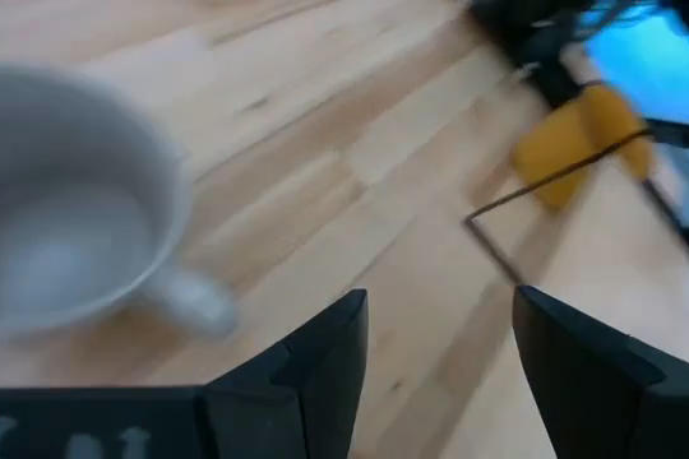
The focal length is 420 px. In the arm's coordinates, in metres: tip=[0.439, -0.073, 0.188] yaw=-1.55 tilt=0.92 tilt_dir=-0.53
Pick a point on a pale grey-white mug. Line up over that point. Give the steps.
Pale grey-white mug: at (88, 205)
Going straight down, the gripper lands at: (246, 364)
Gap right in the picture ≈ -0.100 m
Gap up in the picture ≈ 0.083 m
Picture right, in the arm's axes = (cos(yaw), sin(yaw)) = (cos(-1.55), sin(-1.55)) = (0.021, -1.000)
Picture up, in the arm's axes = (-sin(yaw), cos(yaw)) = (1.000, 0.021)
Move = gap right × picture right + gap up × picture up = -0.100 × (0.021, -1.000) + 0.083 × (1.000, 0.021) = (0.081, 0.102) m
Goal = tip + move = (0.439, -0.073) + (0.081, 0.102) = (0.520, 0.029) m
Distance to move = √(0.081² + 0.102²) = 0.130 m
Lined up before moving (within 0.02 m)? 0.130 ≥ 0.02, so no
